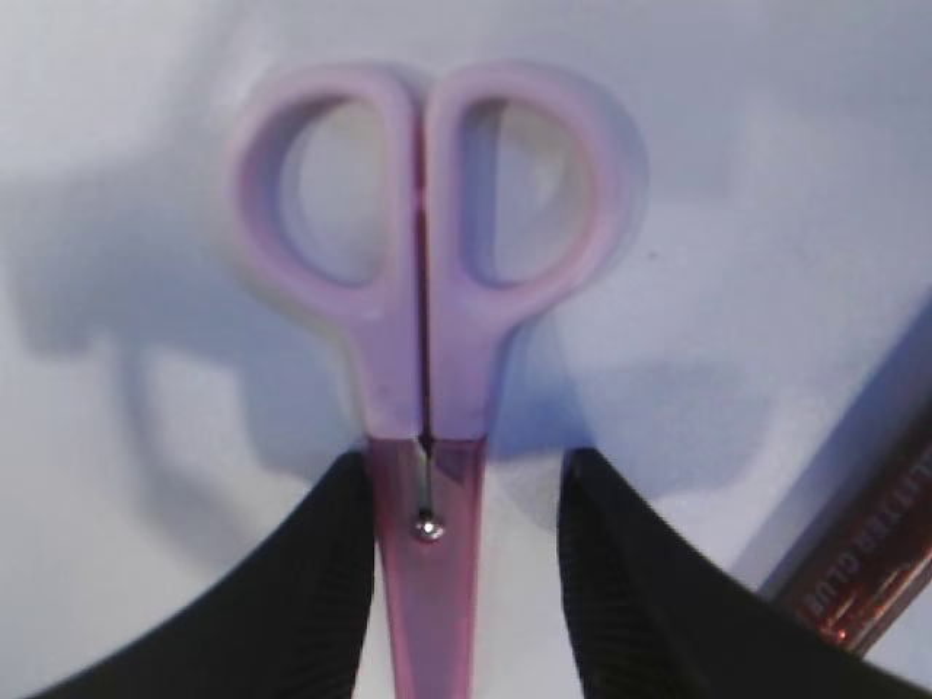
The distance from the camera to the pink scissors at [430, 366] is 4.2 in.
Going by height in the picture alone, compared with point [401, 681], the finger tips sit higher.
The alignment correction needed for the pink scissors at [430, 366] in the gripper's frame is 0.2 in to the left and 0.9 in up.
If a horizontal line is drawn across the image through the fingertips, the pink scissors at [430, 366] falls above it.
